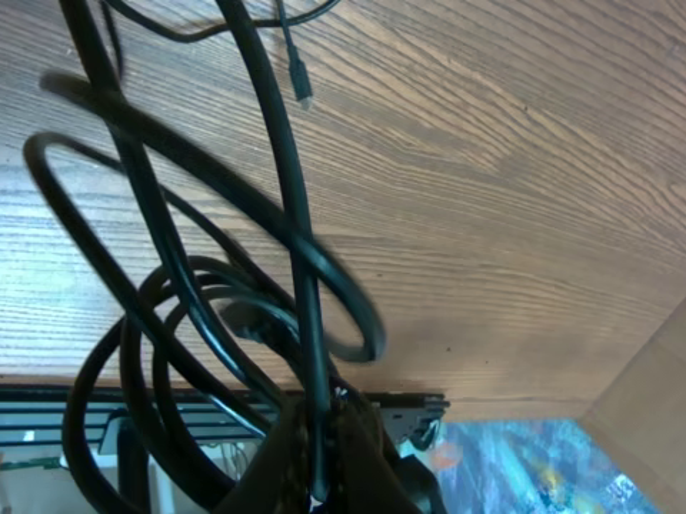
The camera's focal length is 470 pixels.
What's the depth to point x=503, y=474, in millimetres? 1034
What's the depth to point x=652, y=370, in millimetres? 821
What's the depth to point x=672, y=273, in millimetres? 725
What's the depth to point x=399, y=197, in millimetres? 430
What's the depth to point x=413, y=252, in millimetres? 476
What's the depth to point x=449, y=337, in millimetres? 584
